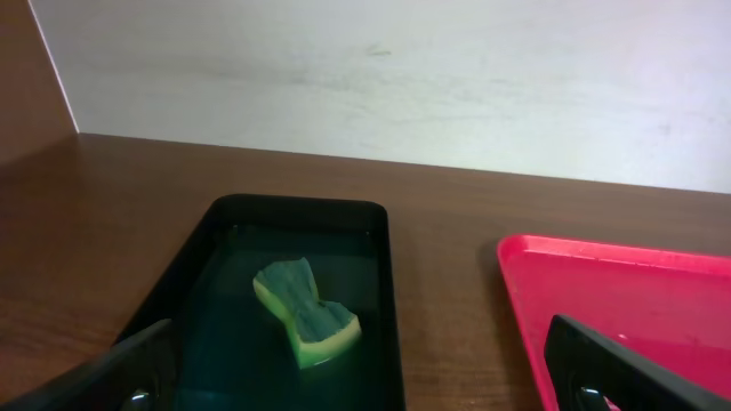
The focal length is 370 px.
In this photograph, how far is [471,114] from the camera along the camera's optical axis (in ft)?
1.88

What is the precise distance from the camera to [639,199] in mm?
567

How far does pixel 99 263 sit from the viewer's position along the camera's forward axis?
1.175 ft

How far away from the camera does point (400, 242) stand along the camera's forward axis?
1.395 feet

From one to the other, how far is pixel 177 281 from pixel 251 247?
0.303 ft

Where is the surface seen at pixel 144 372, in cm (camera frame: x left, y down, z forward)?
(4.9, 3.6, 8.0)

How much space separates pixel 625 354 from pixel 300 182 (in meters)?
0.49

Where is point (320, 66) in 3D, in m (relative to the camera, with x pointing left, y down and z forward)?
(0.070, -0.210, 0.556)

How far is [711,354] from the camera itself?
31.2 cm

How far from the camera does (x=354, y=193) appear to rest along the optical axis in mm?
518

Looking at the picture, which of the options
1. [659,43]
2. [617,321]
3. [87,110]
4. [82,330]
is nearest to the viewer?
[82,330]

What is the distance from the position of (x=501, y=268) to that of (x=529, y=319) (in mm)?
58

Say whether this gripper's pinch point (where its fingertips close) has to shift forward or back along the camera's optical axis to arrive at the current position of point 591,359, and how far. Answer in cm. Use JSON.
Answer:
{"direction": "back", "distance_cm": 1.8}

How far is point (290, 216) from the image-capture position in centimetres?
42.0

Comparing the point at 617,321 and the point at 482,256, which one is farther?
the point at 482,256

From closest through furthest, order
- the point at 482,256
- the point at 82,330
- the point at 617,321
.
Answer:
the point at 82,330 → the point at 617,321 → the point at 482,256

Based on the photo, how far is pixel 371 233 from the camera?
42.4 cm

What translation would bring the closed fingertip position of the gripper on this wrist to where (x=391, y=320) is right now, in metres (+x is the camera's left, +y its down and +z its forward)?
(-0.020, 0.055, 0.195)

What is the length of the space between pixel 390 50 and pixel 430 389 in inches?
17.69

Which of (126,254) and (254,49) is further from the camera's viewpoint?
(254,49)

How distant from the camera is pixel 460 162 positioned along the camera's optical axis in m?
0.61

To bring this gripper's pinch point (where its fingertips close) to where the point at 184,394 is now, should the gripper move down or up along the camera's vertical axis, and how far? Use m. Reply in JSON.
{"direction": "down", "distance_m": 0.094}

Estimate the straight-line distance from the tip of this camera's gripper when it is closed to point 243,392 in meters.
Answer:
0.20

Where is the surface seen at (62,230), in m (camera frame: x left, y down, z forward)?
(0.333, 0.026, 0.400)

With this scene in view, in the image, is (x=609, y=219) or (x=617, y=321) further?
(x=609, y=219)

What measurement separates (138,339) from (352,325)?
8.40 inches

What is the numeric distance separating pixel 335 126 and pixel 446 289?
0.34 metres
